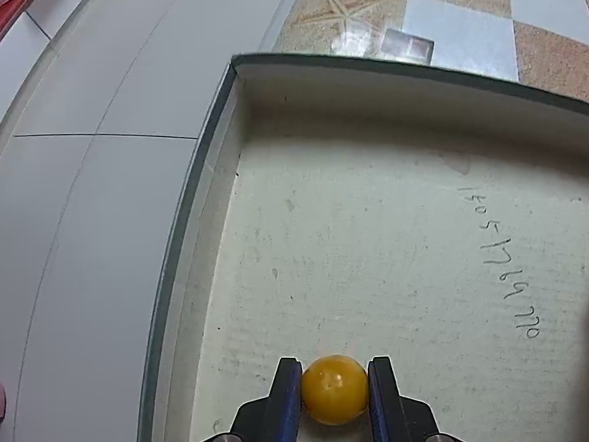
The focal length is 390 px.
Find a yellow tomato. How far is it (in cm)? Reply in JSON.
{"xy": [333, 386], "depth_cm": 11.1}
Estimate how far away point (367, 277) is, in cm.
14.1
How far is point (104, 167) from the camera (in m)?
0.839
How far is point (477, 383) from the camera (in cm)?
12.9
